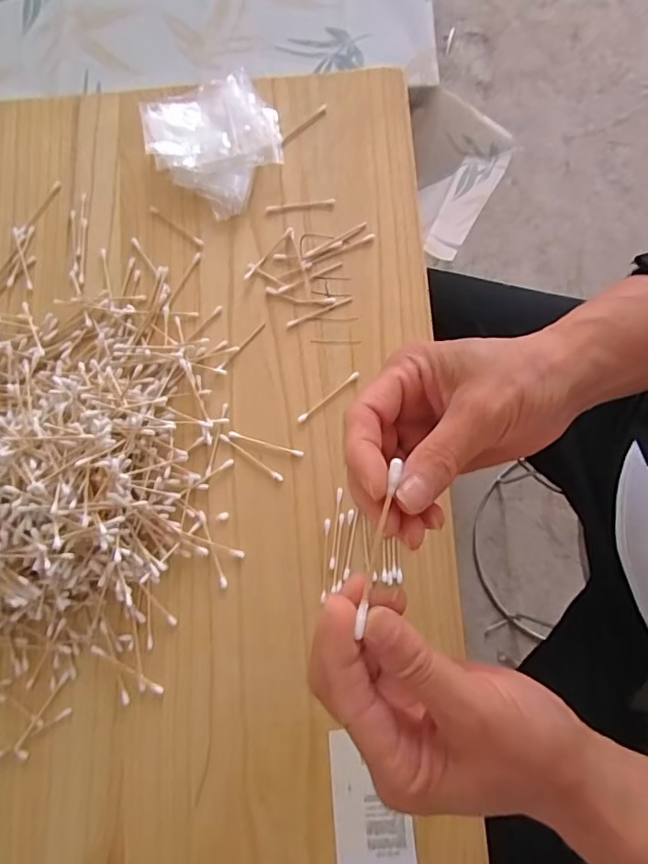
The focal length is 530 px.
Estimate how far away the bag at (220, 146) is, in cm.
54.9
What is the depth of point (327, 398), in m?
0.493
